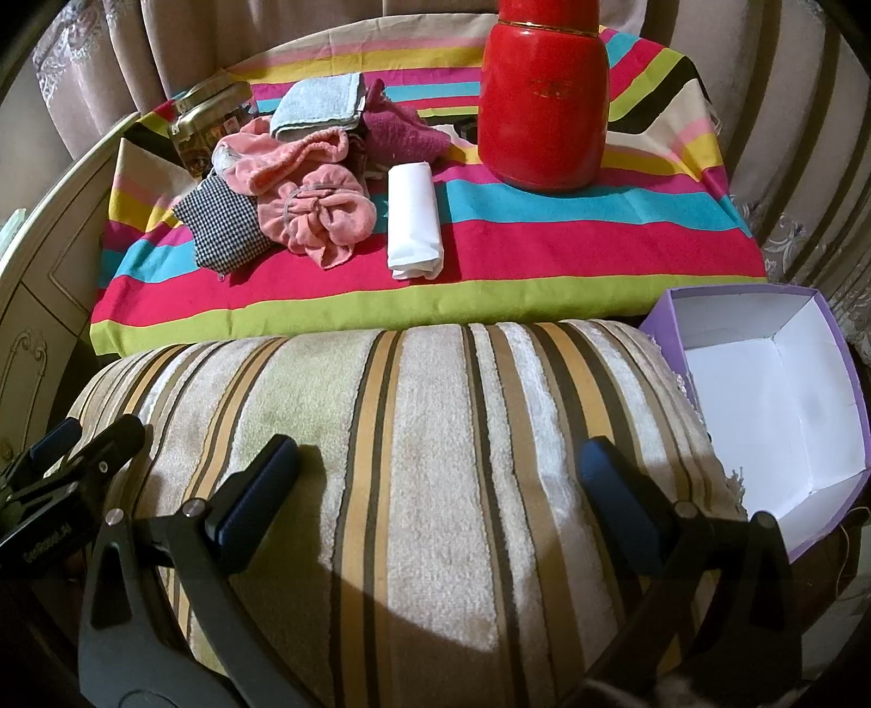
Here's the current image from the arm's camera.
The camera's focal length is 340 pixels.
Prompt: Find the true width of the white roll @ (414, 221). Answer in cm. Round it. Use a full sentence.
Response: Side to side, the width of the white roll @ (414, 221) is about 4 centimetres.

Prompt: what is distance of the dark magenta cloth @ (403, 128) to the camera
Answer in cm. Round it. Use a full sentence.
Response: The z-distance from the camera to the dark magenta cloth @ (403, 128) is 28 centimetres.

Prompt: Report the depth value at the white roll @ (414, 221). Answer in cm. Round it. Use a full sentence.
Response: The z-distance from the camera to the white roll @ (414, 221) is 26 centimetres.

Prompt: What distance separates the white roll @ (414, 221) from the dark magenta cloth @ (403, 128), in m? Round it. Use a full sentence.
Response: Going straight from the white roll @ (414, 221) to the dark magenta cloth @ (403, 128) covers 0.12 metres.

